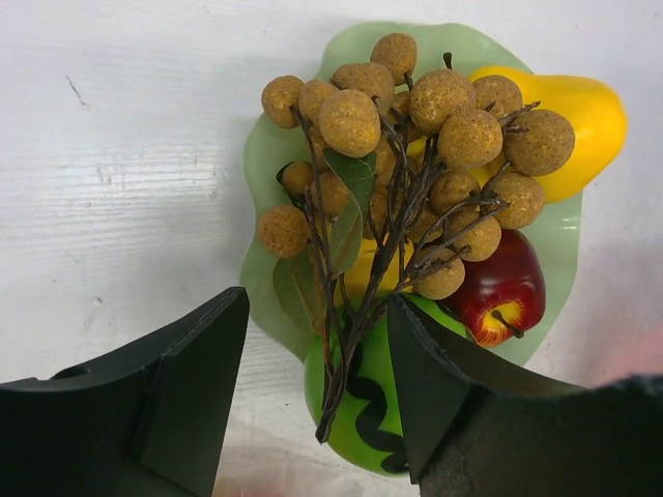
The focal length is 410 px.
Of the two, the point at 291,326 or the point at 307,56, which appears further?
the point at 307,56

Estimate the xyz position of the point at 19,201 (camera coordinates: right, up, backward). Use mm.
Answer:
(-165, 28, -214)

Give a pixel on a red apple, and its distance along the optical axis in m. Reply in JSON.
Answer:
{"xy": [502, 290], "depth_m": 0.212}

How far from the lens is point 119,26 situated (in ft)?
0.733

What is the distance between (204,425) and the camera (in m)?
0.104

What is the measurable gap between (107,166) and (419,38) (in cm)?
19.3

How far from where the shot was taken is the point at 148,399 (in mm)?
73

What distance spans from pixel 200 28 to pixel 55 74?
0.271 ft

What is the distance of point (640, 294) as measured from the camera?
1.280ft

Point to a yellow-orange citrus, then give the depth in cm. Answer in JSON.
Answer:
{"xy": [585, 114], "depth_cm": 20.0}

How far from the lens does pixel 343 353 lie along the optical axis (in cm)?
15.5

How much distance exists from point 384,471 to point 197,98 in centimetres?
21.9

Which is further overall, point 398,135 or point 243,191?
point 243,191

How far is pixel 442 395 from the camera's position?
77mm

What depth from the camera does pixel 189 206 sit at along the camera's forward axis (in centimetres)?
24.4

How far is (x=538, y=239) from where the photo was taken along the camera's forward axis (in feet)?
0.908

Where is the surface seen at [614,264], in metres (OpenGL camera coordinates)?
(0.265, -0.011, -0.374)

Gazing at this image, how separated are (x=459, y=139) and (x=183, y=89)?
16.8cm

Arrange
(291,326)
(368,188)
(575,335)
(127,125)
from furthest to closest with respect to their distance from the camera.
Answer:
(575,335), (127,125), (291,326), (368,188)
